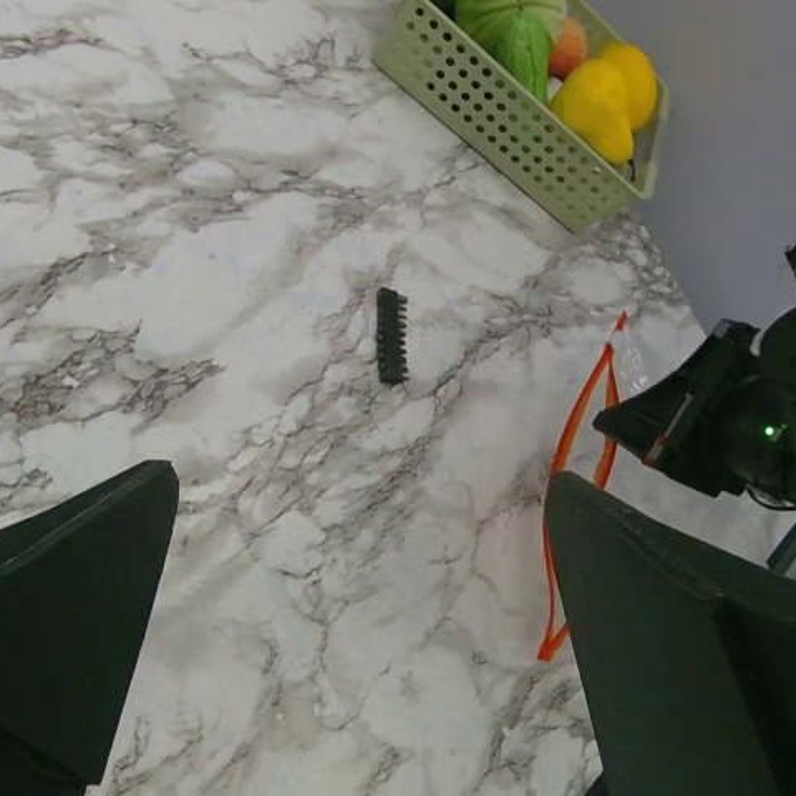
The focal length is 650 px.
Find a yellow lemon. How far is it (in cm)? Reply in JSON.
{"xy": [645, 95], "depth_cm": 63.9}
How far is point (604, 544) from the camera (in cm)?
10.7
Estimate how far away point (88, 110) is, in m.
0.429
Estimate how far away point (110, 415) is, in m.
0.373
